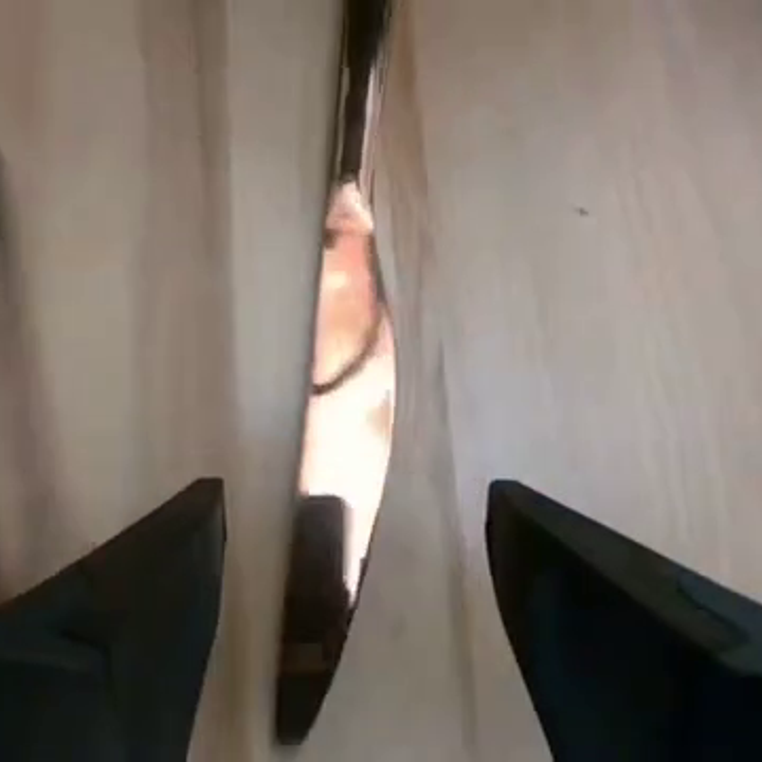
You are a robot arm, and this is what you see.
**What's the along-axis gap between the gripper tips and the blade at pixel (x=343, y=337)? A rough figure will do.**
Approx. 0.05 meters.

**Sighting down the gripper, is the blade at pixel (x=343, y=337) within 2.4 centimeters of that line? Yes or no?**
yes

